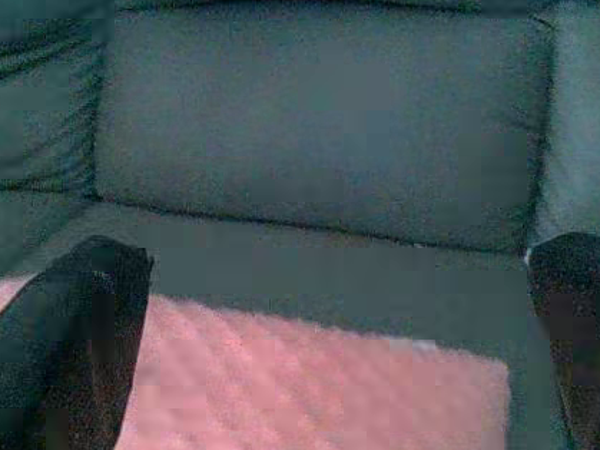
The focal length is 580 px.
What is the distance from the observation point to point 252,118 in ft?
2.135

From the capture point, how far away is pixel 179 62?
0.674m

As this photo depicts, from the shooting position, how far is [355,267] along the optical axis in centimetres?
59.6

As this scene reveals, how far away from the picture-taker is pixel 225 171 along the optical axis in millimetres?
664

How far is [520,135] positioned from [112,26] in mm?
499

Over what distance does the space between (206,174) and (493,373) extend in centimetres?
42.1

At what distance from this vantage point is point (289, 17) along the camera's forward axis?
0.646 metres

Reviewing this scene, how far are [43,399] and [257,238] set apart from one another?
22.90 inches

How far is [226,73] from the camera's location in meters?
0.658

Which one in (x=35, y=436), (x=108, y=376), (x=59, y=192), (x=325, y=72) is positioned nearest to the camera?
(x=35, y=436)

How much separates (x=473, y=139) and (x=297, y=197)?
0.200 meters

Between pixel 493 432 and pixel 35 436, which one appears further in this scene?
pixel 493 432

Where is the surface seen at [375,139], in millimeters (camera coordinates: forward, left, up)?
(624, -83, 93)

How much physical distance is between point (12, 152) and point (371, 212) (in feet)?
1.483

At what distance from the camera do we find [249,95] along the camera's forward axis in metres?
0.651

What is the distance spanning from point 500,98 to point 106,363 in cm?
59.4

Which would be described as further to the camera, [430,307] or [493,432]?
[430,307]

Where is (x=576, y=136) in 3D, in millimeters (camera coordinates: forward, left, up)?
(586, -283, 90)

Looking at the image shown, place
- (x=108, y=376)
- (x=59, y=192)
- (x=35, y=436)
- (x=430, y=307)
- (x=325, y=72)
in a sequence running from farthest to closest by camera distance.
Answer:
1. (x=59, y=192)
2. (x=325, y=72)
3. (x=430, y=307)
4. (x=108, y=376)
5. (x=35, y=436)

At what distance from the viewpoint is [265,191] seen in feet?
2.156

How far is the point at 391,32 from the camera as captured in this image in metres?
0.621

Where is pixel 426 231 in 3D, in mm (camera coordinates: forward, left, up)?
(631, -138, -7)

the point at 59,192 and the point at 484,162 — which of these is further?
the point at 59,192
